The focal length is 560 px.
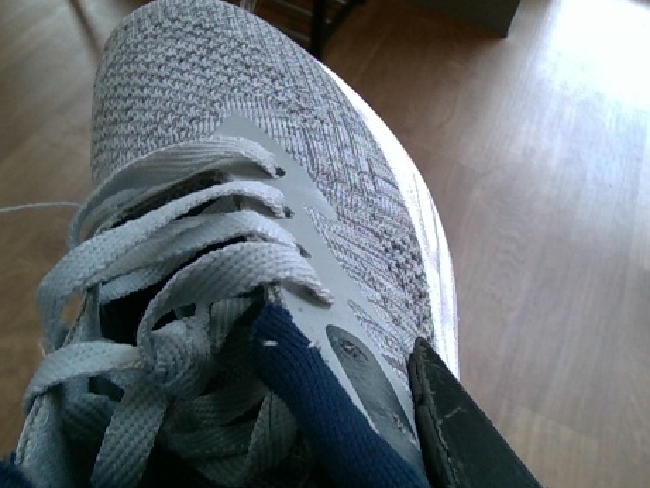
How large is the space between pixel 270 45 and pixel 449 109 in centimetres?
74.0

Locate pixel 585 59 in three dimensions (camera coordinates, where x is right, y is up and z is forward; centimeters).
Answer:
(48.0, 33.9, 99.5)

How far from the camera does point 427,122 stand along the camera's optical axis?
84.5cm

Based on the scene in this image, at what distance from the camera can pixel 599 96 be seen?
941 millimetres

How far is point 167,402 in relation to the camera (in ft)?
0.30

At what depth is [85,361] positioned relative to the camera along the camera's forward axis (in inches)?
3.54

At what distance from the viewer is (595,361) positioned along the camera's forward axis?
657 millimetres

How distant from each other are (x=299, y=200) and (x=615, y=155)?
882 millimetres

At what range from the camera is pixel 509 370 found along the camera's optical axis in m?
0.64

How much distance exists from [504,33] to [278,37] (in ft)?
3.13

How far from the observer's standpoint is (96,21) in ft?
2.92

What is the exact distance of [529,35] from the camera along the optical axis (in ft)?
3.33

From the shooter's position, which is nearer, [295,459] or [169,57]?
[295,459]

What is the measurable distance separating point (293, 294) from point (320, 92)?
0.10 meters

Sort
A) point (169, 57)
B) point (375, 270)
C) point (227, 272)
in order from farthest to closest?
point (169, 57) > point (375, 270) > point (227, 272)

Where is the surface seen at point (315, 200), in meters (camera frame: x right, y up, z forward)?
(-0.002, 0.010, 0.128)

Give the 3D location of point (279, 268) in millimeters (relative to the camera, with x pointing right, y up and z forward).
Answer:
(-6, -4, 83)

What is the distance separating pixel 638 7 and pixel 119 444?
53.38 inches

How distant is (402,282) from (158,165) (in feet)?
0.19

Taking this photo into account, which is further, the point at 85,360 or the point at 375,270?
the point at 375,270

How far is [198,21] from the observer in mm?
179

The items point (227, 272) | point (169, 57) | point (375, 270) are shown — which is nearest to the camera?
point (227, 272)

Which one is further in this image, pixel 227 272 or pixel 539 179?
pixel 539 179
